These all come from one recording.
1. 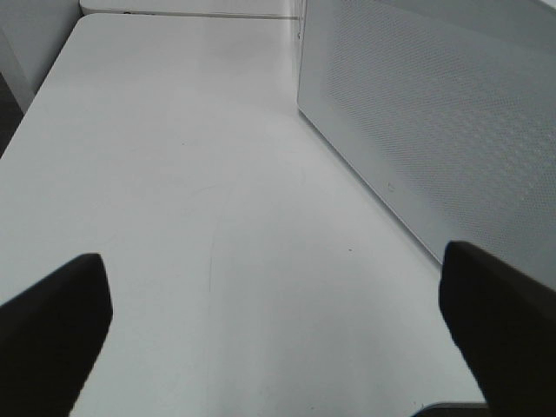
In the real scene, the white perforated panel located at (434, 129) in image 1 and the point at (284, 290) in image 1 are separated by 189 millimeters, point to point.
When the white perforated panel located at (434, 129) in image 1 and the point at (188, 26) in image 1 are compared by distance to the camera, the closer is the white perforated panel located at (434, 129) in image 1.
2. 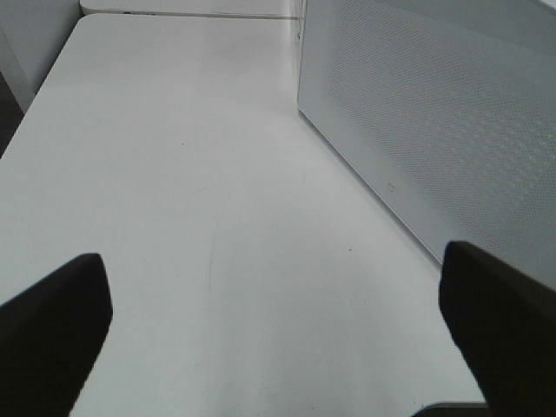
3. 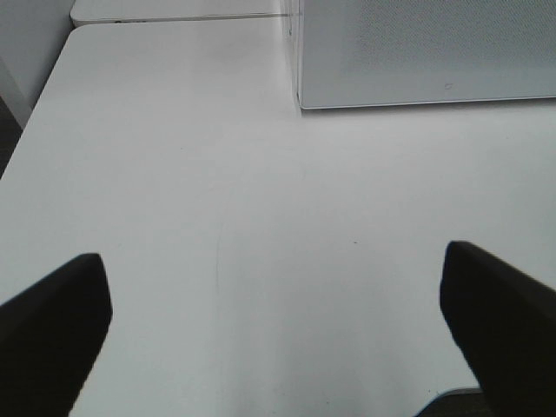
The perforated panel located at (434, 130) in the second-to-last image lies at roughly 348 millimeters from the camera.
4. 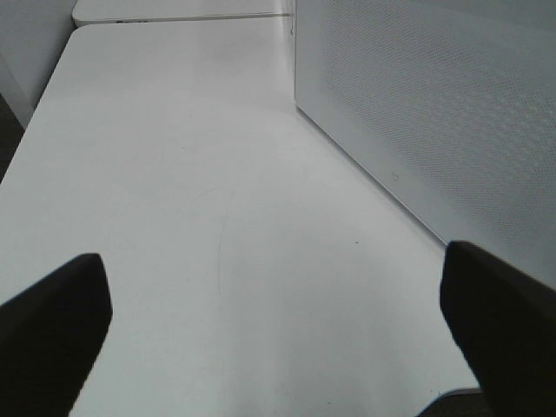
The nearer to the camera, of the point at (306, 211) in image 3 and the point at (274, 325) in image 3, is the point at (274, 325) in image 3.
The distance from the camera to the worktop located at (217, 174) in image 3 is 486 millimeters.
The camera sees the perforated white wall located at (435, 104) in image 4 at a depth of 342 millimeters.
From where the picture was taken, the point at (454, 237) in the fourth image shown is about 394 millimeters away.
